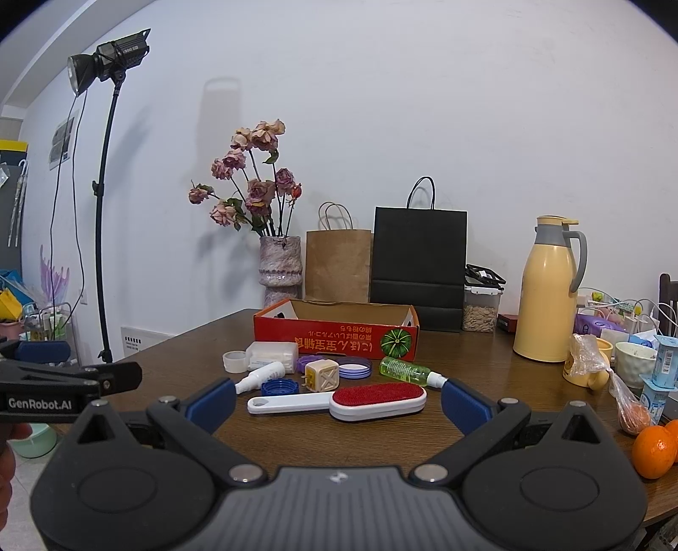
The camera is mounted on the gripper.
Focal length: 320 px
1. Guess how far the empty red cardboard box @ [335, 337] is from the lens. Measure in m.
Roughly 0.598 m
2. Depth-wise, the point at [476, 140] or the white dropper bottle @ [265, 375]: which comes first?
The white dropper bottle @ [265, 375]
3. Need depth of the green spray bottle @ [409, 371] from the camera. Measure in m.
Roughly 0.479 m
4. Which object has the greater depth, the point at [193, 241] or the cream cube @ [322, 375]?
The point at [193, 241]
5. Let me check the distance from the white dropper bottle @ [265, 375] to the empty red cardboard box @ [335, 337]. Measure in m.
Roughly 0.181 m
